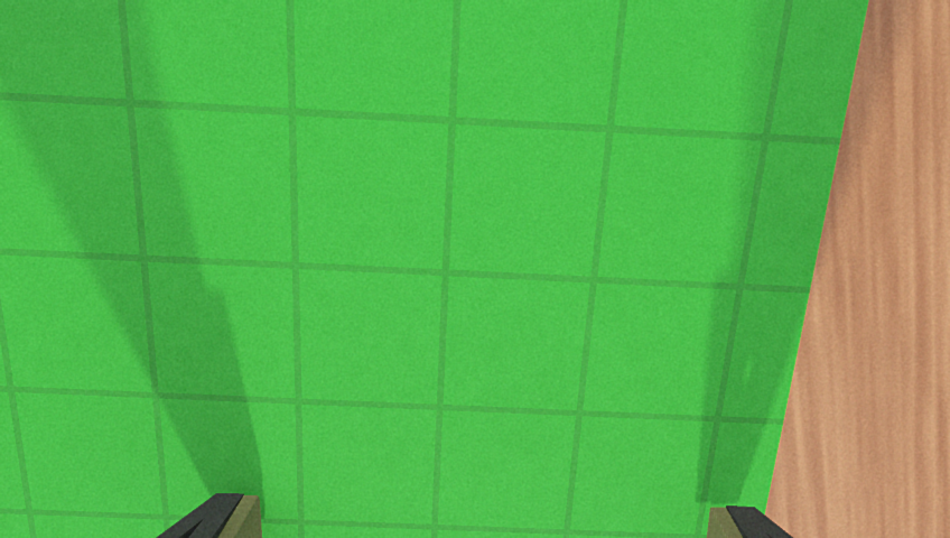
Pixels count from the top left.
- shift to point the gripper at the point at (818, 429): right by 0.050 m, then up by 0.014 m
- the point at (827, 466) above/below tool axis (wrist cam): up by 0.008 m
- the point at (827, 466) L-R distance from jaws: right by 0.053 m
- the point at (828, 389) relative offset (hand frame): right by 0.051 m, then up by 0.021 m, then forward by 0.005 m
